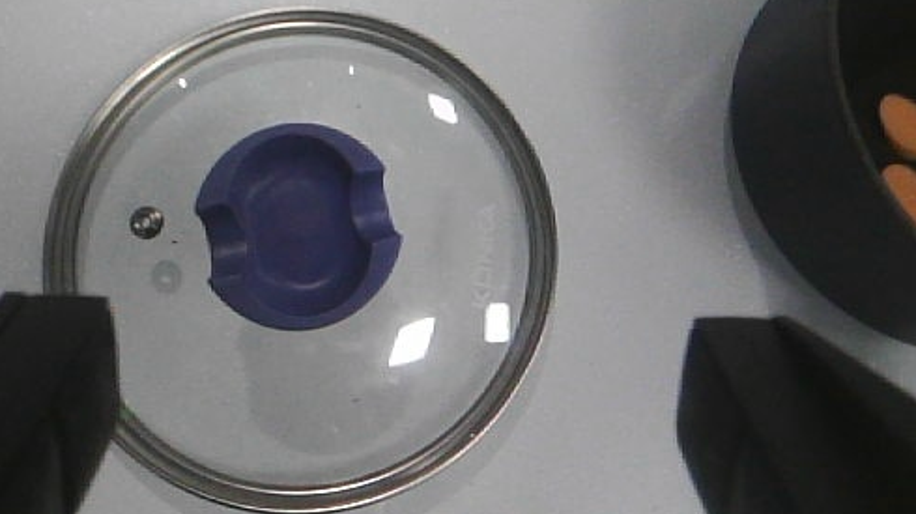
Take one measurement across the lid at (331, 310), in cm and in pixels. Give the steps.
True span ≈ 17.1 cm
Edge pixels: (202, 34), (412, 482)
Span in the image = √((412 − 202)² + (482 − 34)²) = 495 px
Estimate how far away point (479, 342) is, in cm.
32.0
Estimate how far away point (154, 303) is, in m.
0.315
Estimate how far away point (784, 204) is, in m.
0.313
